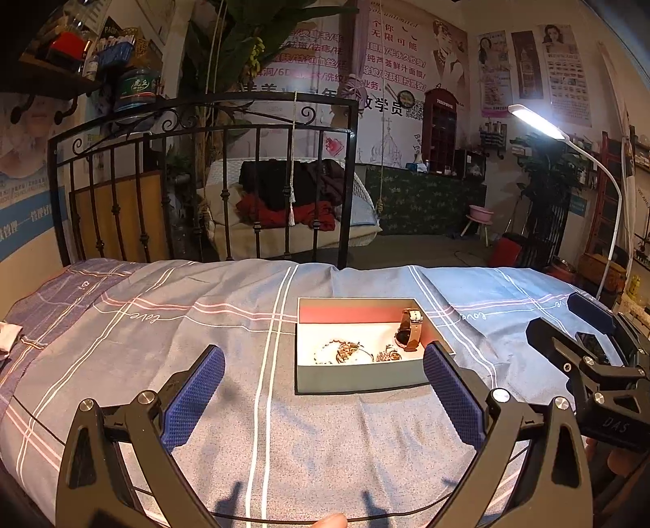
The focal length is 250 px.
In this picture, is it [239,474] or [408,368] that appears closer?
[239,474]

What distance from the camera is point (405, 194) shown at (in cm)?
245.5

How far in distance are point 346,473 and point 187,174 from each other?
2.30m

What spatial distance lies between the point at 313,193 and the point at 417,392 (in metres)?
1.48

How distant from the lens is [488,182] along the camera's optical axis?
107.23 inches

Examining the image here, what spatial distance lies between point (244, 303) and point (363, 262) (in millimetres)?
1531

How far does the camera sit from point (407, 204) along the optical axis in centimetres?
249.9

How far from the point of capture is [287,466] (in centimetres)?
17.6

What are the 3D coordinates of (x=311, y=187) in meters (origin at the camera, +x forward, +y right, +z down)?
(1.589, -0.084, -0.575)

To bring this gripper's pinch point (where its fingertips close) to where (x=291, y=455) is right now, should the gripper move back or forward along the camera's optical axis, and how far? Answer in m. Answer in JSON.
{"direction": "forward", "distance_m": 0.057}

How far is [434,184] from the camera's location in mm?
2510

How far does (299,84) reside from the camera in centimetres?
204.3

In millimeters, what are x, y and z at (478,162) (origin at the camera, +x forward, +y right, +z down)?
(2657, 2078, -1504)

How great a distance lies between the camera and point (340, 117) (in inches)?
91.08

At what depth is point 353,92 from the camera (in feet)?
6.42

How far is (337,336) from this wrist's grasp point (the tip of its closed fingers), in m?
0.26

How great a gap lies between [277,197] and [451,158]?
258.7 cm

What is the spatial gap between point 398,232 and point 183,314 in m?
2.50

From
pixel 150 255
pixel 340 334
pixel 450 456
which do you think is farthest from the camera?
pixel 150 255

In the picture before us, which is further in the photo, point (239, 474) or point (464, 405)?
point (239, 474)

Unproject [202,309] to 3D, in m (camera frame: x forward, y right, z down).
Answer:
(0.388, -0.208, 0.062)

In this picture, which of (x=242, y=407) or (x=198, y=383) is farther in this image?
(x=242, y=407)

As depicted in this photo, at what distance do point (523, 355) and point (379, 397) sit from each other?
0.897ft

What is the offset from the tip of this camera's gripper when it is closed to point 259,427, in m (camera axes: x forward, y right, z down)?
(0.082, -0.065, 0.121)

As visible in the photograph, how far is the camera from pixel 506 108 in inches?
79.34

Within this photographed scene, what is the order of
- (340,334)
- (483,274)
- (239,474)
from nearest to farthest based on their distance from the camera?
(239,474)
(340,334)
(483,274)

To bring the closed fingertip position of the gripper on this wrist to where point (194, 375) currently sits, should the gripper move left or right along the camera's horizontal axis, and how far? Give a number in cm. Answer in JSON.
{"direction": "left", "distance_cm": 4.9}
